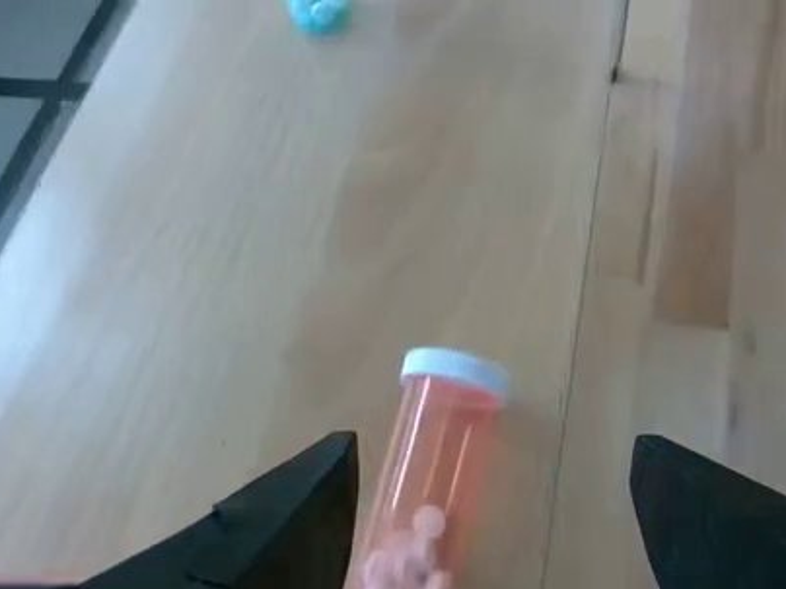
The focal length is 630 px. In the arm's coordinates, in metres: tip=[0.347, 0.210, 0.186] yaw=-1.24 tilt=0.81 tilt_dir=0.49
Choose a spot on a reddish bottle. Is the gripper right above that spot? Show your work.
Reddish bottle: pixel (428, 494)
Going straight down, the gripper lands at: (527, 521)
Gap right in the image ≈ -0.025 m
Gap up in the image ≈ 0.007 m
Image right, in the arm's axes = (cos(yaw), sin(yaw)) = (cos(-1.24), sin(-1.24)) = (0.325, -0.946)
Image up, in the arm's axes = (-sin(yaw), cos(yaw)) = (0.946, 0.325)
Move = gap right × image right + gap up × image up = -0.025 × (0.325, -0.946) + 0.007 × (0.946, 0.325) = (-0.002, 0.026) m
New position = tip + move = (0.347, 0.210) + (-0.002, 0.026) = (0.345, 0.236) m
Distance to move = √((-0.002)² + 0.026²) = 0.026 m
Lined up (within 0.02 m)? 0.026 ≥ 0.02, so no
